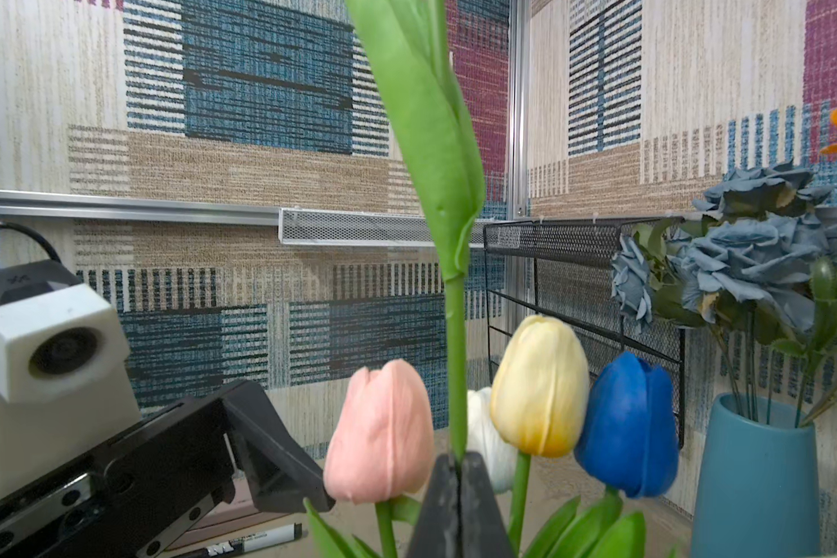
Question: will need to grip the pink tulip at (x=379, y=459), how wide is it
(in metres) A rough figure will do.
Answer: 0.03

Question: Of the two, the blue vase and the pink tulip at (x=379, y=459), which one is farther back?
Answer: blue vase

